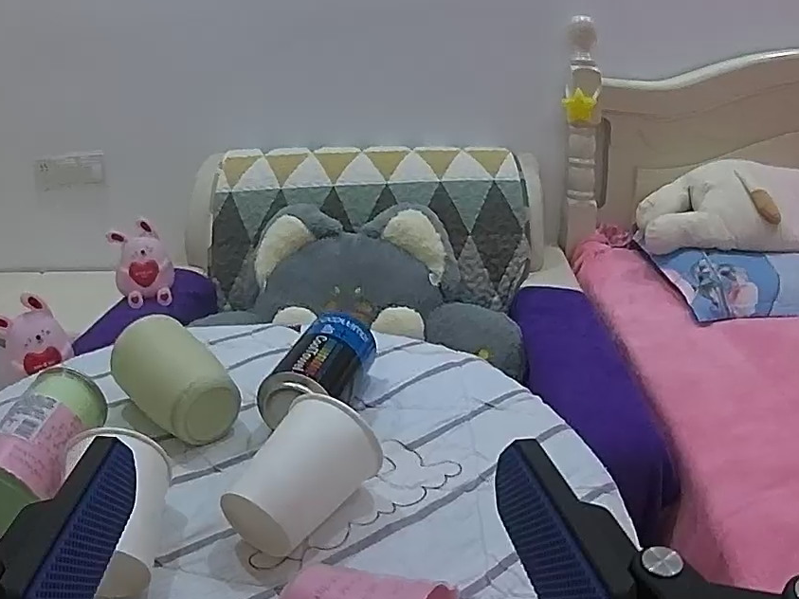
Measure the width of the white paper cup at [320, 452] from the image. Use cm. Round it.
Roughly 6 centimetres.
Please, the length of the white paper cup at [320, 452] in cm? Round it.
Roughly 10 centimetres.
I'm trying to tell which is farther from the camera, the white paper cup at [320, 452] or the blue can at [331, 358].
The blue can.
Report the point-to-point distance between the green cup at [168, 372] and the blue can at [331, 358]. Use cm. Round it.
Roughly 12 centimetres.
